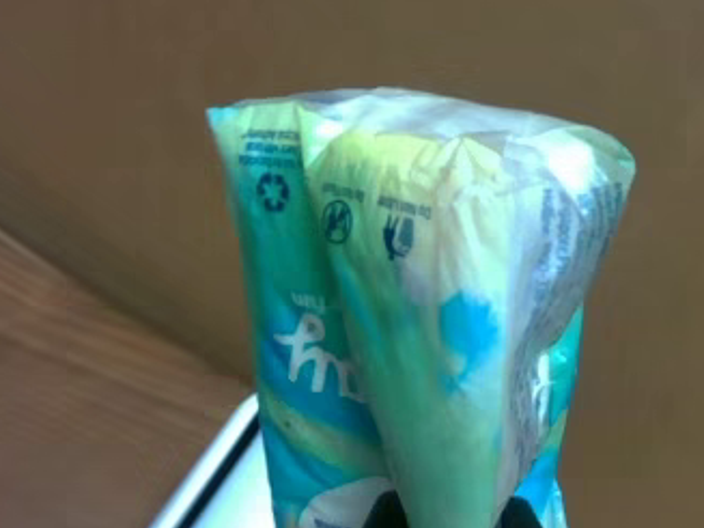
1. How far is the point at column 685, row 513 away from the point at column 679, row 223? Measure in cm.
17.2
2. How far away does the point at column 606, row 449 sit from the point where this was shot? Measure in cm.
32.3
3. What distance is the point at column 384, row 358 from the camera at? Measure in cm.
7.3
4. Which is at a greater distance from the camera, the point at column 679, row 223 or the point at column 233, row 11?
point at column 233, row 11
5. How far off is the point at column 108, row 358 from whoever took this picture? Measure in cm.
41.3
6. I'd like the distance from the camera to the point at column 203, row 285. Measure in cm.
39.8
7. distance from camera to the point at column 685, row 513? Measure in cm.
32.2
